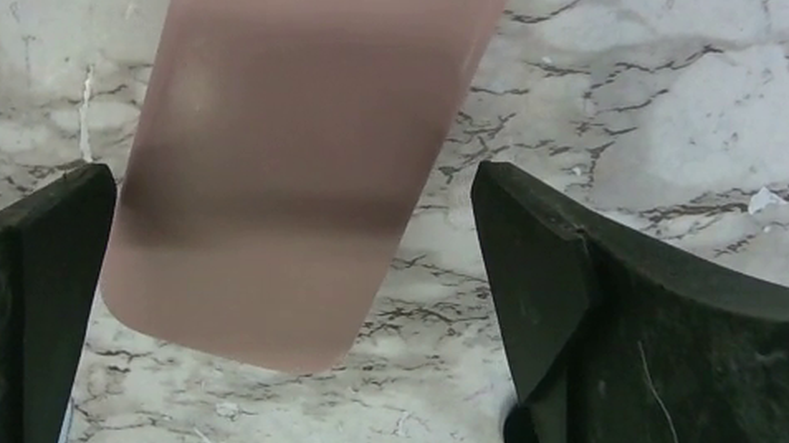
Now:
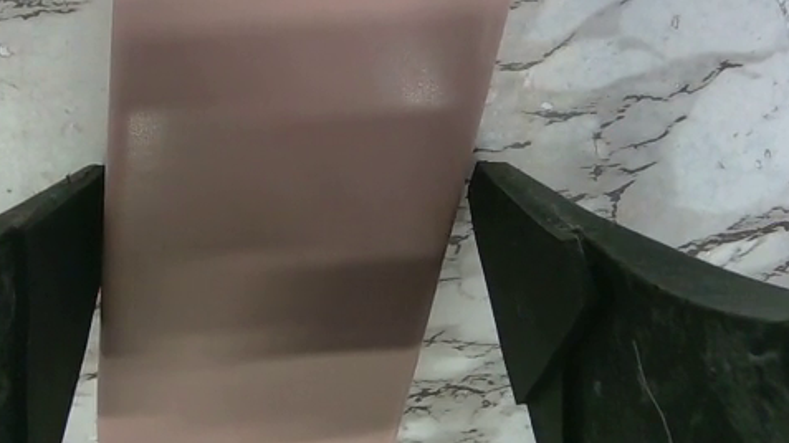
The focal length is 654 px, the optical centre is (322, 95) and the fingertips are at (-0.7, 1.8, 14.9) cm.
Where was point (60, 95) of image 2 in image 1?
out of view
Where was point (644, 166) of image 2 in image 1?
[624, 130]
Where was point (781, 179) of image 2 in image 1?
[743, 163]
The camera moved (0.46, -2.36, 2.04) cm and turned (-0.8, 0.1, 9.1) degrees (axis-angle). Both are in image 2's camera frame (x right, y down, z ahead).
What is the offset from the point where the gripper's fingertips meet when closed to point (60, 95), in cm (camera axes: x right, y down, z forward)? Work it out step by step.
Match in image 1: out of view, so can't triangulate
Estimated depth ≈ 14.5 cm
Right of the camera = (x − centre x) × depth / focal length = (60 − 322) × 14.5 / 654 = -5.8 cm
Down from the camera = (y − centre y) × depth / focal length = (95 − 95) × 14.5 / 654 = 0.0 cm
Offset = (right, down, depth) − fingertips = (-5.8, 0.0, 14.5) − (-0.7, 1.8, 14.9) = (-5.1, -1.8, -0.4) cm
If I closed now, would that point be between the fingertips? no
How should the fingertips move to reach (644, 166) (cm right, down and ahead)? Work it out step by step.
Match in image 1: (624, 130)
Lens distortion: small
Without the rotation = (624, 130) rotated by (0.8, -0.1, -9.1) degrees = (624, 73)
Parallax in y = 73 − 166 = -93 px
Pixels from centre = 73 − 95 = -22 px
Depth = (focal length × move down − pixels from centre × move ahead) / parallax = (654 × (-2.36) − (-22) × 2.04) / (-93) = (-1543.44 − (-44.88)) / (-93) = -1498.56 / (-93) = 16.1 cm
Right of the camera = (x − centre x) × depth / focal length = (644 − 322) × 16.1 / 654 = 7.9 cm
Down from the camera = (y − centre y) × depth / focal length = (166 − 95) × 16.1 / 654 = 1.7 cm
Offset = (right, down, depth) − fingertips = (7.9, 1.7, 16.1) − (-0.7, 1.8, 14.9) = (8.6, -0.1, 1.2) cm
If I closed now, would that point be between the fingertips? no
